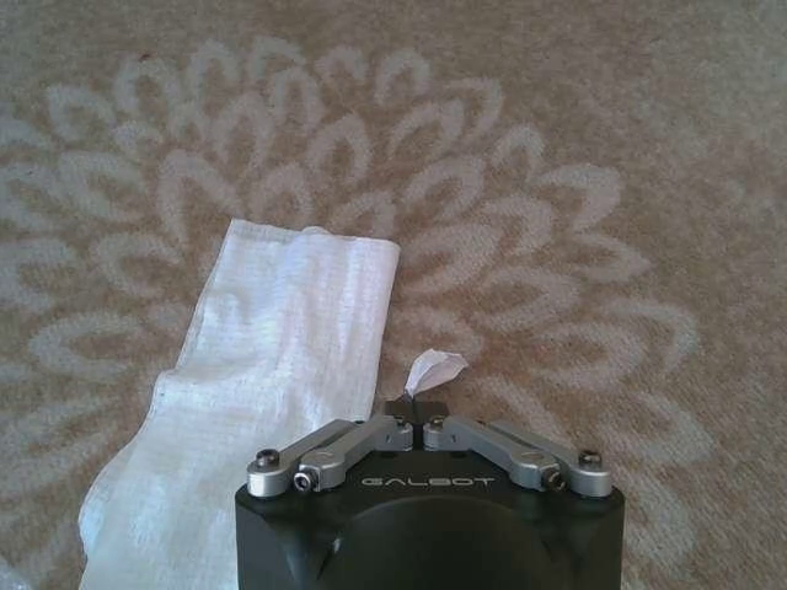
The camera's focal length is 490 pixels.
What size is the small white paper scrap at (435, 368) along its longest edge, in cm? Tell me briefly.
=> Taking its longest dimension, the small white paper scrap at (435, 368) measures about 3.1 cm.
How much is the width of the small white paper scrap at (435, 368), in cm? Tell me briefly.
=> Edge to edge, the small white paper scrap at (435, 368) spans 1.7 cm.
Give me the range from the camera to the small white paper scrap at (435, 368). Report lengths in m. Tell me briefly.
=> The small white paper scrap at (435, 368) appears at a camera distance of 0.237 m.
